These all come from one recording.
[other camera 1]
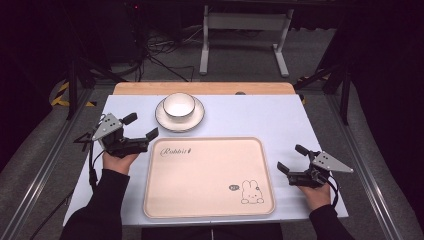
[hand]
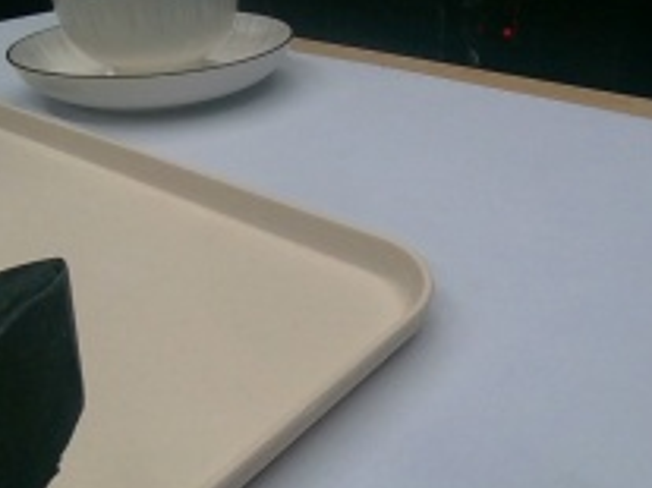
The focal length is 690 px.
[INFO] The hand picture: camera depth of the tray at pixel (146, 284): 9.6in
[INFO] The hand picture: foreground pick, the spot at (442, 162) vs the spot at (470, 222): the spot at (470, 222)
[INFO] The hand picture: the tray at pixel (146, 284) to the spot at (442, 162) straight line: 6.4in
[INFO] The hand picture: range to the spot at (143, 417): 7.4in
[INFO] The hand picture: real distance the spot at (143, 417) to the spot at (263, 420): 1.3in
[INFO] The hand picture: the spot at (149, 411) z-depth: 7.5in
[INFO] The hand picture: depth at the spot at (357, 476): 6.7in
